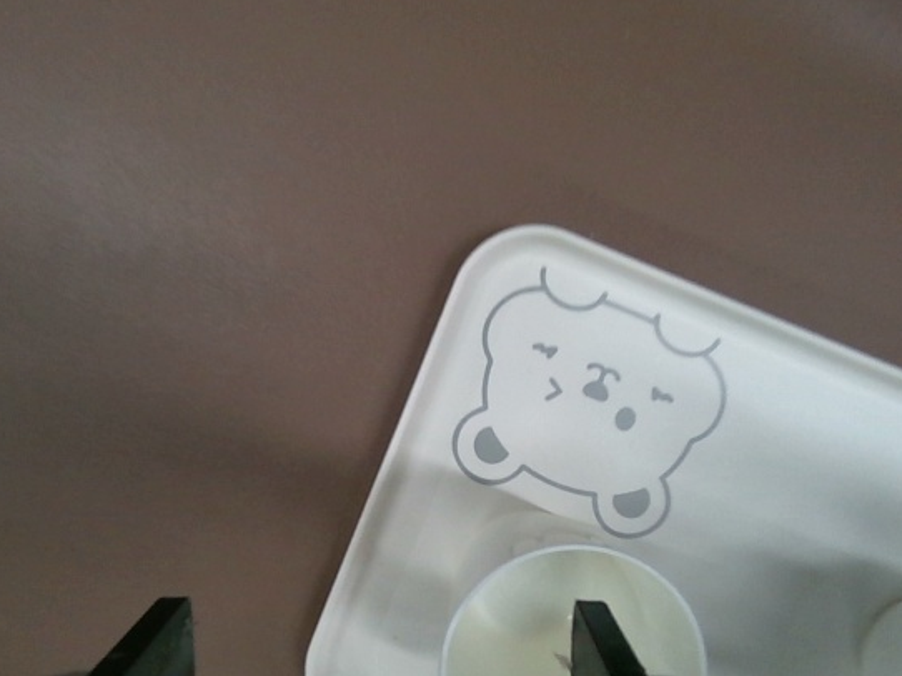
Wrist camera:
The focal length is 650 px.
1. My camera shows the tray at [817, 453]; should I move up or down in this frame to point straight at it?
up
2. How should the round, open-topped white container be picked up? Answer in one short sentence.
Grip it gently and keep it upright, in case there is something inside that could spill.
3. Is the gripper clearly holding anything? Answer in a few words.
No, nothing clearly held
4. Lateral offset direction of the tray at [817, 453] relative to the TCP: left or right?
right
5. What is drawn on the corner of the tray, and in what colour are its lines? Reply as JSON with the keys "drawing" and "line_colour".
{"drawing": "cartoon bear", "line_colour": "grey"}
